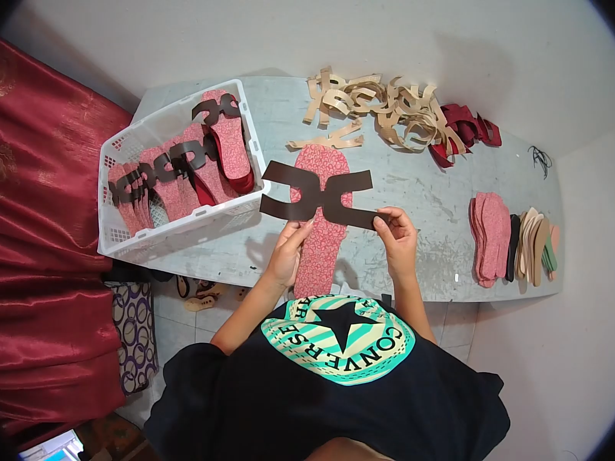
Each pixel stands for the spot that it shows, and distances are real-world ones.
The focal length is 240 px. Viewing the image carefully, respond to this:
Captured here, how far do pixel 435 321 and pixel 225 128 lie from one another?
154.0cm

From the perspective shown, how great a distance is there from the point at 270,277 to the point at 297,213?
99 mm

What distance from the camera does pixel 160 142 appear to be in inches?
22.46

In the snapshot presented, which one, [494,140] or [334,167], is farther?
[494,140]

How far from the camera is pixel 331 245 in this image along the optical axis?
35.0cm

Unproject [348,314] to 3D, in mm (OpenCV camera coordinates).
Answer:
(52, 106, 284)

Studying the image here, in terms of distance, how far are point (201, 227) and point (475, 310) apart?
1735mm

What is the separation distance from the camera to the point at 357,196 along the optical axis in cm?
62.9

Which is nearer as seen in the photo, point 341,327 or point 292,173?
point 341,327

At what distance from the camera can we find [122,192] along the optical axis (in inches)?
18.85

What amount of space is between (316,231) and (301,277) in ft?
0.26

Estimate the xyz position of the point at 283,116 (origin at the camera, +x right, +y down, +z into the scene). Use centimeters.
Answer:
(-7.1, -34.4, 65.7)

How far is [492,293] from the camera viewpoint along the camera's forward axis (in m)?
0.59

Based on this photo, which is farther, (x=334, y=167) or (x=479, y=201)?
(x=479, y=201)

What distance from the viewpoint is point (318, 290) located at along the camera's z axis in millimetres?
371

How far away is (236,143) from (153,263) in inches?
16.86

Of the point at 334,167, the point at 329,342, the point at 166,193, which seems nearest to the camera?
the point at 329,342

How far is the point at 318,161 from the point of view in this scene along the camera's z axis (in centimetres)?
30.5

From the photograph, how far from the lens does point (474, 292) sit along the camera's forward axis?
1.939ft

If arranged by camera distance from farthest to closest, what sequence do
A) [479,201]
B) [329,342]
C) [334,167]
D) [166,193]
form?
[479,201]
[166,193]
[334,167]
[329,342]

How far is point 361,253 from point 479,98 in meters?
0.71

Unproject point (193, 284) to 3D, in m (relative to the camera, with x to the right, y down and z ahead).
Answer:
(-0.678, 0.324, 1.263)

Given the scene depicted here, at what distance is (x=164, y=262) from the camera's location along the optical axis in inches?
23.00
